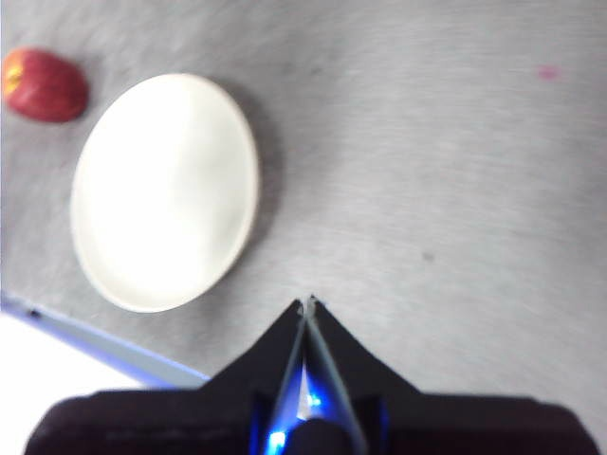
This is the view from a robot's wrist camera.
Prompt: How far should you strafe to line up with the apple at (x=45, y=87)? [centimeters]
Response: 25.0 cm left

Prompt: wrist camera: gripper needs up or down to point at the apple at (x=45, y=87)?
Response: up

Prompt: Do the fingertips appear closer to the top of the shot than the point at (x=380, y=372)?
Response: yes

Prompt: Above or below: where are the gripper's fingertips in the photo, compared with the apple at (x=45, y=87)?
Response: below

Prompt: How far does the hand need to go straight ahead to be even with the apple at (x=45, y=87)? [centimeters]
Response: approximately 30.9 cm

